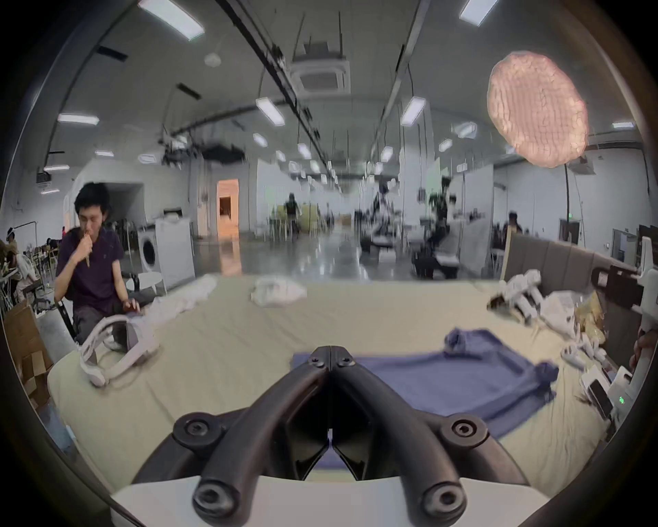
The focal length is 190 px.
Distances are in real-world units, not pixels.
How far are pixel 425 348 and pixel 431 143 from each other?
6.727 m

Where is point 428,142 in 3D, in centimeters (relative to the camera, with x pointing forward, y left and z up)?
(491.1, -316.0, 388.4)

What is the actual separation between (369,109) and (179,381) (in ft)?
24.777

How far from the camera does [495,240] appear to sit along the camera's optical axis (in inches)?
112.25

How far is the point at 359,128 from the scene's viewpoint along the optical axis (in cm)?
607.1

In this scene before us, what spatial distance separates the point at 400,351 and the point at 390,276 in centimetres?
237.1

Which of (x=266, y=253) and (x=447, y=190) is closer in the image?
(x=447, y=190)

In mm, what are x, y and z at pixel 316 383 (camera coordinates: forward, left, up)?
(78, 6, -54)

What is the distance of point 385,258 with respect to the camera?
3.528 meters

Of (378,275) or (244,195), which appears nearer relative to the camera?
(378,275)

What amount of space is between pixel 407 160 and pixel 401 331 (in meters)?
6.201

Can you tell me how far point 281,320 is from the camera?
2.105ft

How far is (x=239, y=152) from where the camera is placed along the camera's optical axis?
5.842 metres

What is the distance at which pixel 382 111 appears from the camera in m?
5.107

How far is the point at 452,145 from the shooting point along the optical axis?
5.590 metres

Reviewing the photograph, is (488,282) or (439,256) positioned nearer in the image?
(488,282)

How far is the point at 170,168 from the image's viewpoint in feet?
15.989

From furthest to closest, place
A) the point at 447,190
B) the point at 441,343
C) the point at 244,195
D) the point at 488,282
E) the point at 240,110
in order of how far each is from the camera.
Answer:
the point at 244,195, the point at 240,110, the point at 447,190, the point at 488,282, the point at 441,343

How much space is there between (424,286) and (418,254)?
1902mm

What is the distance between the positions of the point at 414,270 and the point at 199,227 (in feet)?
23.172

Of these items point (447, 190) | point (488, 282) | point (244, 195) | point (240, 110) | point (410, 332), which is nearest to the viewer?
point (410, 332)

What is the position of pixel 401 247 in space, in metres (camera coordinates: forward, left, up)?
(4.107, -1.603, 0.364)

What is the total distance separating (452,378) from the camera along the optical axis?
358mm
